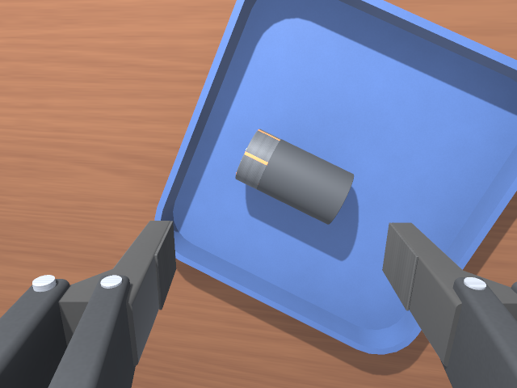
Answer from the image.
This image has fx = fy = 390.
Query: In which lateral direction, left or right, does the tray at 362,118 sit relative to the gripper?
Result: My answer: right.
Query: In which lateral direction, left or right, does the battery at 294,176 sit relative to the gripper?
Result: My answer: right.
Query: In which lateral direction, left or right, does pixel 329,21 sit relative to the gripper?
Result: My answer: right.
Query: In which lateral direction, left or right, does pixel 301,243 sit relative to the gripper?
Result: My answer: right.
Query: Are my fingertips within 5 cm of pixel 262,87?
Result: Nope
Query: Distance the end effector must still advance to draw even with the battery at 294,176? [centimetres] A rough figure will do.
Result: Still 9 cm.
